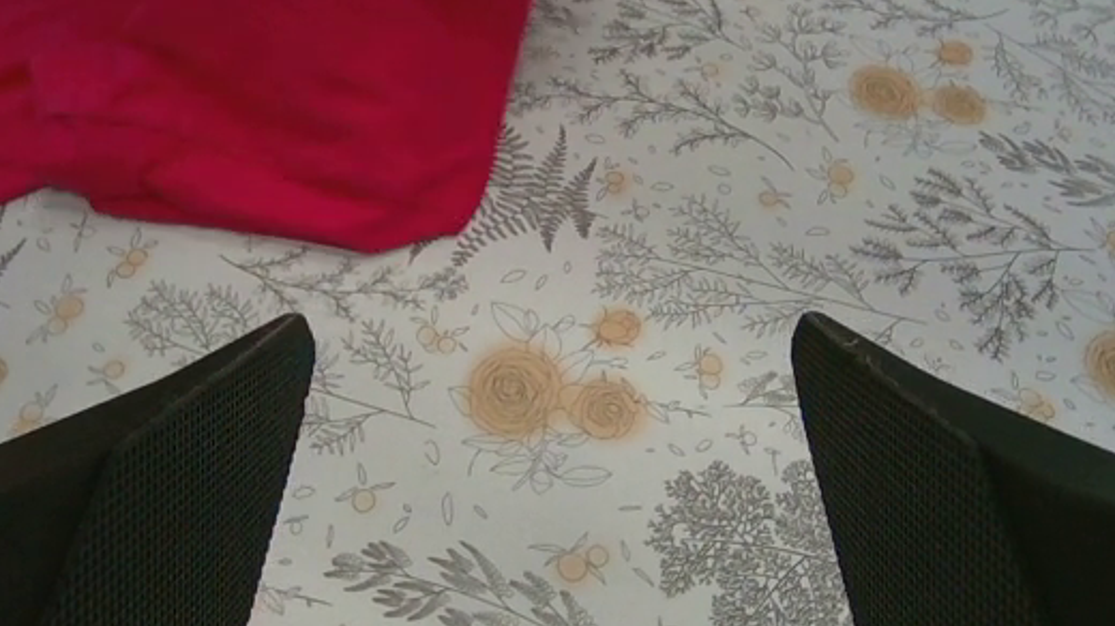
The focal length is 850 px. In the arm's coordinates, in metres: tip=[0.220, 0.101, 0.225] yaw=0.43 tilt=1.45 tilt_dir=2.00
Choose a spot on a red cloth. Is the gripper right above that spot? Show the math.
Red cloth: at (187, 16)
Spot straight below the gripper: (554, 574)
Error right in the image ≈ -0.187 m
Error up in the image ≈ 0.251 m
Image right, in the arm's axes = (cos(yaw), sin(yaw)) = (cos(0.43), sin(0.43)) = (0.909, 0.417)
Image up, in the arm's axes = (-sin(yaw), cos(yaw)) = (-0.417, 0.909)
Move = error right × image right + error up × image up = -0.187 × (0.909, 0.417) + 0.251 × (-0.417, 0.909) = (-0.275, 0.150) m
Goal = tip + move = (0.220, 0.101) + (-0.275, 0.150) = (-0.055, 0.251) m
Length of the move = √((-0.275)² + 0.150²) = 0.313 m
Lined up (within 0.02 m)? 0.313 ≥ 0.02, so no
